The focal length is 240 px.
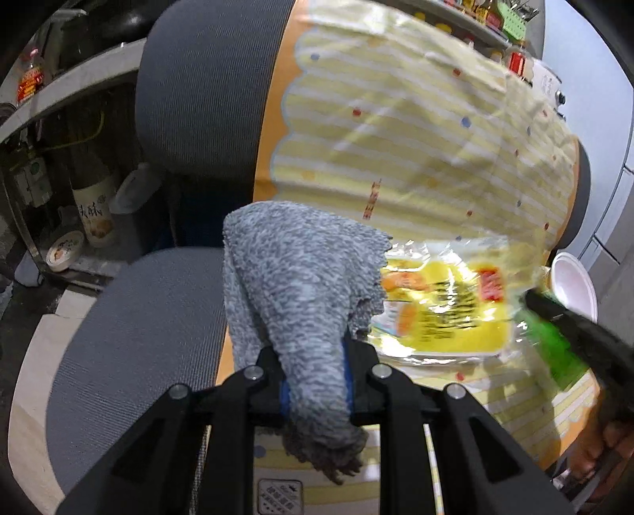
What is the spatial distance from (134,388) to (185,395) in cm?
12.9

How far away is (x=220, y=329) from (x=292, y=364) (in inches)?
5.41

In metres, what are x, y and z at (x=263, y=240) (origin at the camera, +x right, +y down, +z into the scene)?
(-0.025, -0.013, 0.114)

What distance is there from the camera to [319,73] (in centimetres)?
20.1

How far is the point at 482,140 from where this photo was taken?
23.0 centimetres

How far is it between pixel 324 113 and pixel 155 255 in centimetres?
25.1

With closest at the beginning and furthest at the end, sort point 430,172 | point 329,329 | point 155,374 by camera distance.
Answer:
point 329,329
point 155,374
point 430,172

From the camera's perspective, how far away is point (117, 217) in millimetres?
511

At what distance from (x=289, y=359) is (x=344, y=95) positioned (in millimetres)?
260

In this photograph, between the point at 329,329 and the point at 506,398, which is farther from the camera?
the point at 506,398

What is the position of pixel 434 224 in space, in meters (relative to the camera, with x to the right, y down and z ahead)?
(0.163, -0.061, 0.308)

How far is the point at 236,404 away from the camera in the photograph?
0.061 metres

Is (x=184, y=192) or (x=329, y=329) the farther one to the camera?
(x=184, y=192)

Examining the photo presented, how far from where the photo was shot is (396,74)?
0.200 m

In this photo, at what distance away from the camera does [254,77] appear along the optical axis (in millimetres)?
195

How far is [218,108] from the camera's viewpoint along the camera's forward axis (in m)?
0.206

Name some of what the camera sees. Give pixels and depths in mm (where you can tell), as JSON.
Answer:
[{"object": "small tin", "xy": [65, 249]}, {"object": "bottle", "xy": [92, 206]}, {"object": "grey knitted cloth", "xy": [300, 285], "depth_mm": 97}, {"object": "grey cabinet", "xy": [618, 221]}, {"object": "grey mesh chair", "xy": [150, 317]}]

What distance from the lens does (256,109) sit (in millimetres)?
215
